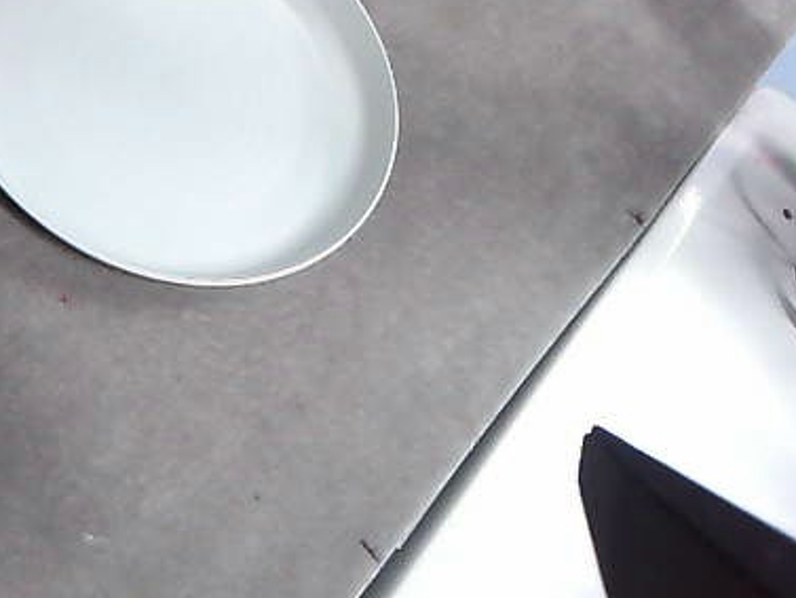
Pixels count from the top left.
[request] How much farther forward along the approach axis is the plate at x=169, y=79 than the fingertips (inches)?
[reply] 11.1 in
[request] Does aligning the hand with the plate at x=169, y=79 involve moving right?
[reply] no
